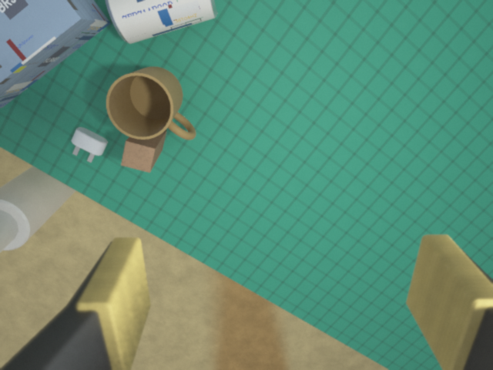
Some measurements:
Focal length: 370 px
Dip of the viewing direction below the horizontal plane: 68°
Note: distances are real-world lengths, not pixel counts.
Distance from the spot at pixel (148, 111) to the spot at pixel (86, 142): 3.8 in
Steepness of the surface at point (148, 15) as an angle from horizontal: 20°
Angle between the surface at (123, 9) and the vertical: 87°
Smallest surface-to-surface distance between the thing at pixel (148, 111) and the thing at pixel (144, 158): 0.3 in
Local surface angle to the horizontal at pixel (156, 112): 0°
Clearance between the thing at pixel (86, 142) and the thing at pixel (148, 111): 2.4 in
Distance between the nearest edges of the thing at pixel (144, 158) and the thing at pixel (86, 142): 1.7 in
